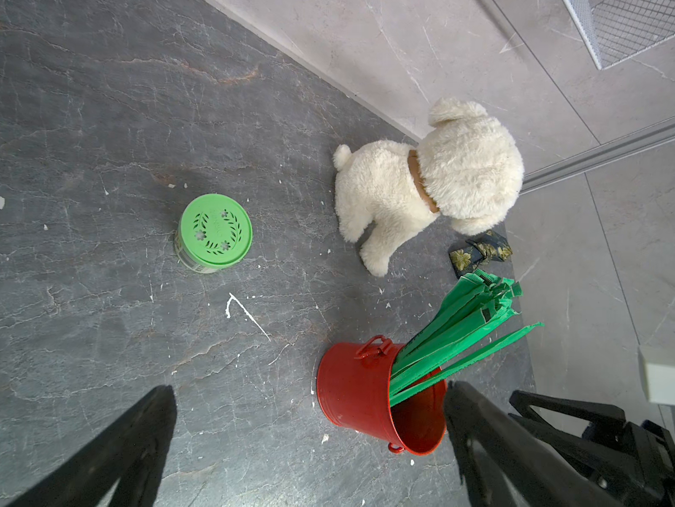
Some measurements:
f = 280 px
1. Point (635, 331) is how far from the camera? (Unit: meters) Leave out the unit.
0.685
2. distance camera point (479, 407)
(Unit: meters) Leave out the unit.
0.085
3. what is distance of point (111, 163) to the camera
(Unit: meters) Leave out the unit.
0.251
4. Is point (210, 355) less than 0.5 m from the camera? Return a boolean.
True
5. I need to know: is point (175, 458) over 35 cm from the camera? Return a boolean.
False
